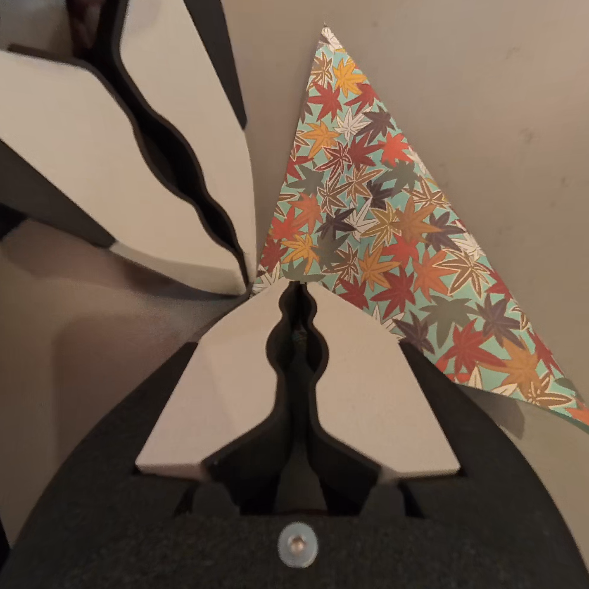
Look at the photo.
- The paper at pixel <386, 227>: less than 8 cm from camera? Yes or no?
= no
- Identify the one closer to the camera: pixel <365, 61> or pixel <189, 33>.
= pixel <189, 33>
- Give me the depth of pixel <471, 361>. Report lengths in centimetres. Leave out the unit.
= 10.4
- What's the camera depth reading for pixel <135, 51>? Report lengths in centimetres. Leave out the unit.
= 8.9
